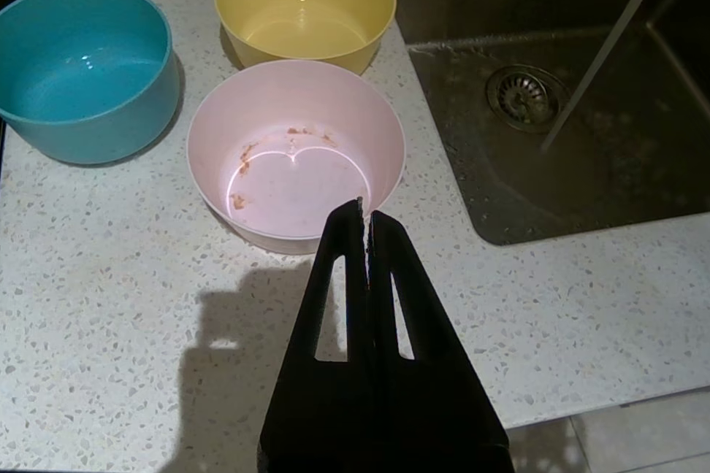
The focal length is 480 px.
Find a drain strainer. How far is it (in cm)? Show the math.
Location: (526, 92)
Edges: (488, 78), (558, 113)
Apparent size = sqrt((558 - 488)^2 + (113 - 78)^2) = 78 px
True size: about 10.5 cm
Distance from the camera = focal length * true size / apparent size = 480 * 10.5 / 78 = 64.6 cm
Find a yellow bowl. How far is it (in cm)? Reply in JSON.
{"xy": [315, 15], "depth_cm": 36.6}
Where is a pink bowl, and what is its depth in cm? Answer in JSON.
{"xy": [295, 141], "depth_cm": 31.7}
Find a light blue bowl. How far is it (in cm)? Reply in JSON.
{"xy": [74, 75], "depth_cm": 33.1}
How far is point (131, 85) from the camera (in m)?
0.330
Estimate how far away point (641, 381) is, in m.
0.268
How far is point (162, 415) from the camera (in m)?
0.249
